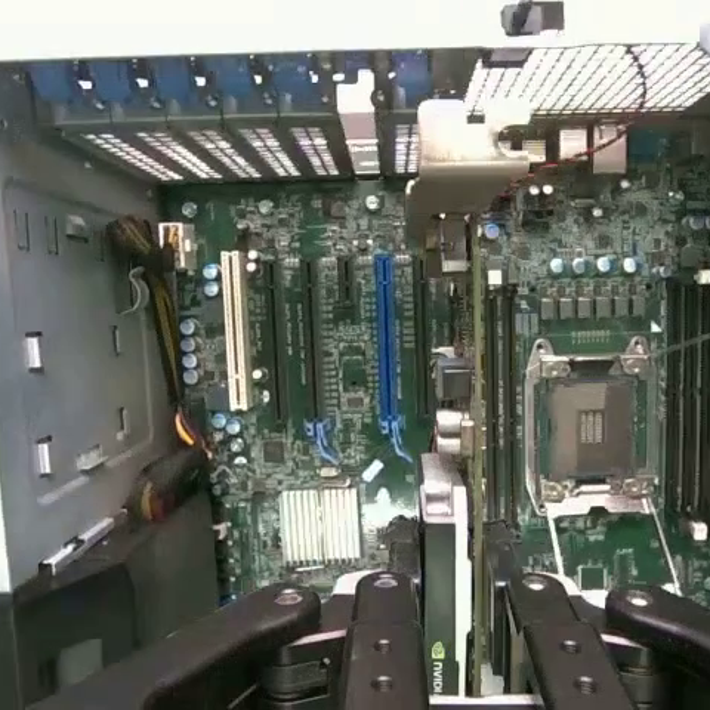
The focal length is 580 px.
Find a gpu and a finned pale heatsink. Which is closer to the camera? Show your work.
Gpu: pixel (445, 511), depth: about 14.0 cm
Finned pale heatsink: pixel (321, 525), depth: about 33.7 cm
Compare the depths: 14.0 < 33.7
Answer: gpu
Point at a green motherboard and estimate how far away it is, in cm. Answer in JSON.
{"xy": [312, 383], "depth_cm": 33.2}
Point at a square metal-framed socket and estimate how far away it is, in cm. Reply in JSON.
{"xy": [589, 429], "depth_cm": 33.9}
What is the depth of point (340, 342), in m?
0.332
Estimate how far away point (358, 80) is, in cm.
21.1
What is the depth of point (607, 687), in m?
0.074
